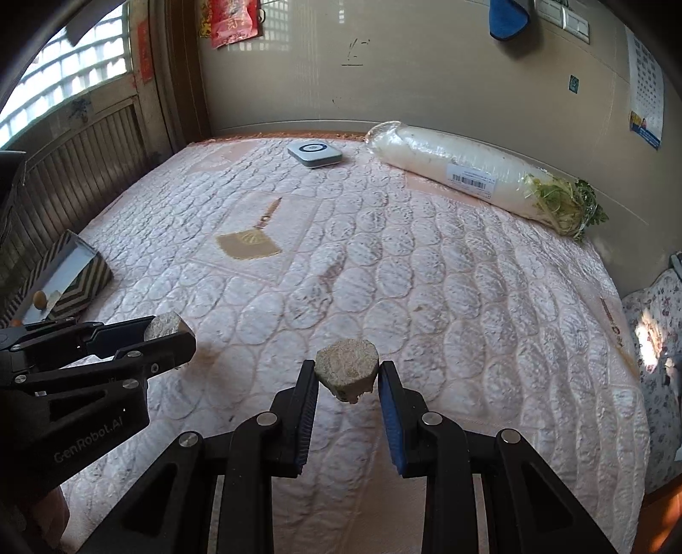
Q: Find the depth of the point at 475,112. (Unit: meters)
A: 0.453 meters.
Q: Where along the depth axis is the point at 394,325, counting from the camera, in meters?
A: 0.173 meters.
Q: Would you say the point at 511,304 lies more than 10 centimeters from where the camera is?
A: Yes.
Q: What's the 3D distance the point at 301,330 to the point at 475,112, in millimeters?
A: 660 millimeters.
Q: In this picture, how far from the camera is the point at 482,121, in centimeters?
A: 46.4 centimeters.
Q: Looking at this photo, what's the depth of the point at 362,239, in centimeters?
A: 23.0 centimeters.
